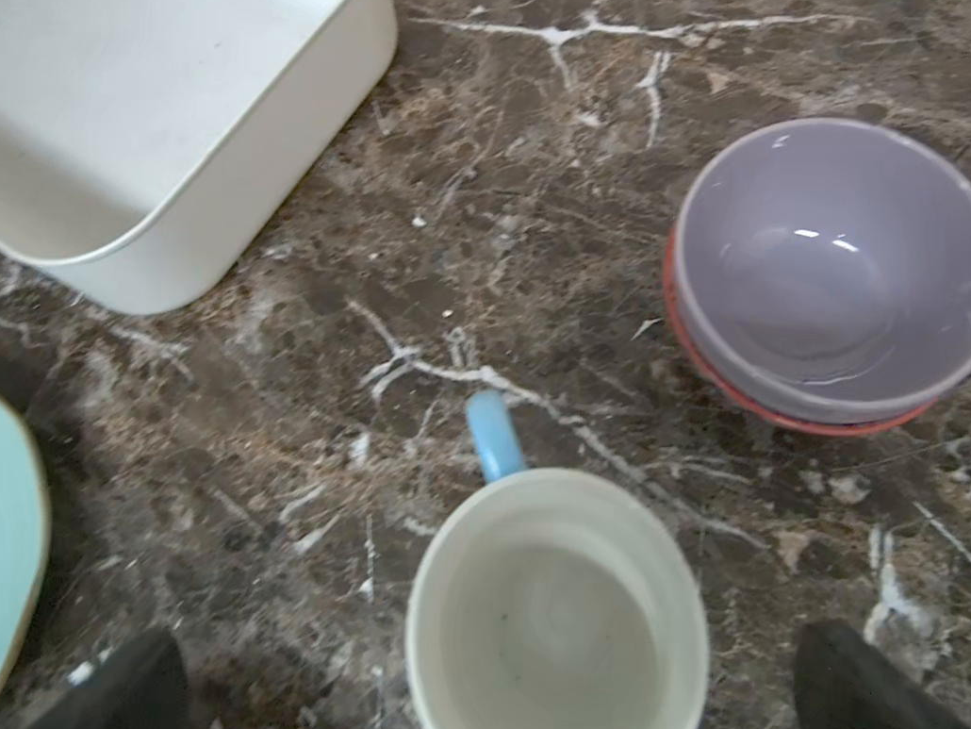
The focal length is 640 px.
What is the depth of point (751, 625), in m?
0.26
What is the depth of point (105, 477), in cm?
31.5
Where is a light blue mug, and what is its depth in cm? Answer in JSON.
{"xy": [552, 620], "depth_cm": 26.5}
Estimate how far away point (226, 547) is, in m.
0.29
